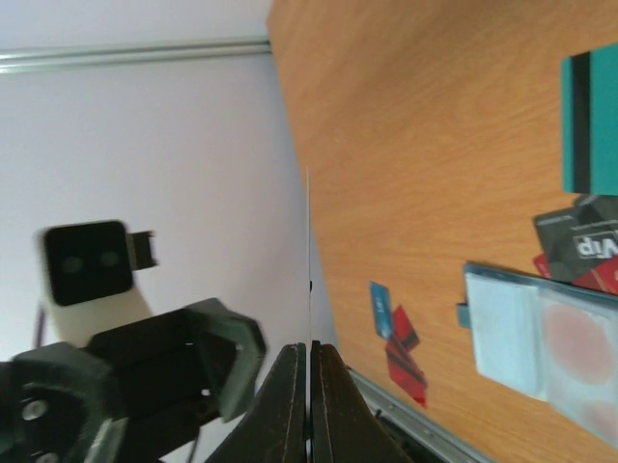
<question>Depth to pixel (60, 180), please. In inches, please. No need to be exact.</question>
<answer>approximately 27 in</answer>
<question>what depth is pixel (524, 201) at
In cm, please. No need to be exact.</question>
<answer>approximately 28 cm</answer>
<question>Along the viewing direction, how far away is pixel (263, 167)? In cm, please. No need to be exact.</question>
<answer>approximately 81 cm</answer>
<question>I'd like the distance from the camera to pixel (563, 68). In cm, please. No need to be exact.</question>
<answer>approximately 24 cm</answer>
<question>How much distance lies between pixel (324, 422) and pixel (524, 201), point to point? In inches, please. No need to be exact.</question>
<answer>approximately 11 in</answer>
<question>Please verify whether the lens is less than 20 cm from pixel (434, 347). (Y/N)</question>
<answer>N</answer>
